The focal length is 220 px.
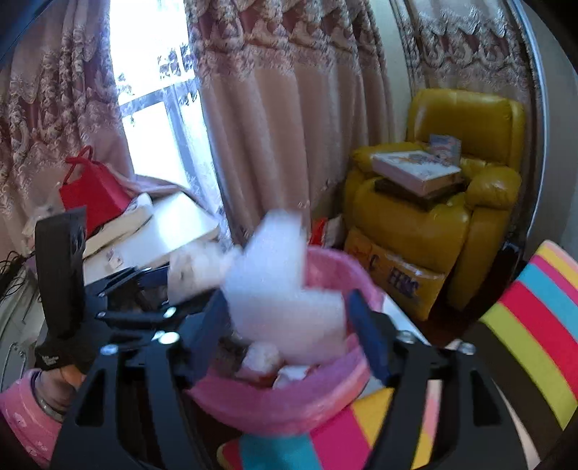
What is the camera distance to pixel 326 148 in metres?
1.172

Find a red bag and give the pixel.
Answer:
(91, 192)

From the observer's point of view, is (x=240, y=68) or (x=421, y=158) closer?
(x=240, y=68)

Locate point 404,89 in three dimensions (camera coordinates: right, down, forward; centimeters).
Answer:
(83.1, -107.5, 118.8)

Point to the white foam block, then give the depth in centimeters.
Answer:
[285, 295], 11.3 centimeters

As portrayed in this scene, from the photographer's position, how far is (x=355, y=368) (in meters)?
0.156

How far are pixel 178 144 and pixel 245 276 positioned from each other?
3.641ft

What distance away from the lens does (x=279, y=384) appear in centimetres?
16.2

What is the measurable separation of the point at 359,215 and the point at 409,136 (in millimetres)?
822

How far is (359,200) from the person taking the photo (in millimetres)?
1041

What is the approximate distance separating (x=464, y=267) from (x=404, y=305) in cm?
33.6

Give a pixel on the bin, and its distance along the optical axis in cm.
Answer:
[282,401], 14.3 cm

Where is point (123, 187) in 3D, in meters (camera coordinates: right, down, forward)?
(-0.683, -0.214, 0.718)

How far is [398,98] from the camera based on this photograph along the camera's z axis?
1.183 m

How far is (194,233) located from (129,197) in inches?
21.45

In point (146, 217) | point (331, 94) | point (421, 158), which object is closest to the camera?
point (146, 217)

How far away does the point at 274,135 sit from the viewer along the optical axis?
37.68 inches

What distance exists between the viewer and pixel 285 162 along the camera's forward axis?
3.399 ft

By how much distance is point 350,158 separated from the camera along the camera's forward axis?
127.1 centimetres

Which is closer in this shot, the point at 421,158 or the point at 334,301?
the point at 334,301
